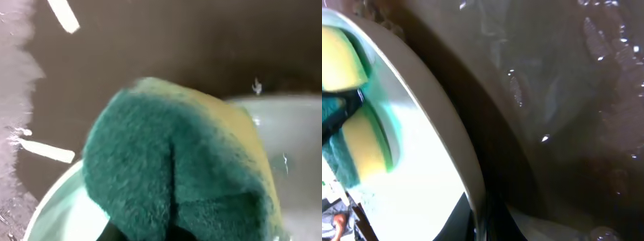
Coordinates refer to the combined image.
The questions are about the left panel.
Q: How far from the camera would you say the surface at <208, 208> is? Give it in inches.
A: 2.7 inches.
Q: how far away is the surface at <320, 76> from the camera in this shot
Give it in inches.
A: 3.1 inches.
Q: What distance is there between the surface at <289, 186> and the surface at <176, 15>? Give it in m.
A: 0.077 meters.
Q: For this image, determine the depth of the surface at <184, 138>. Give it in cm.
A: 6.8 centimeters.
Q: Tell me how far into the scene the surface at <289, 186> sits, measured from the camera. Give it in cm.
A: 9.5 centimeters.
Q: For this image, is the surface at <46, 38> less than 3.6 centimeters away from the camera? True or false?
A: False.
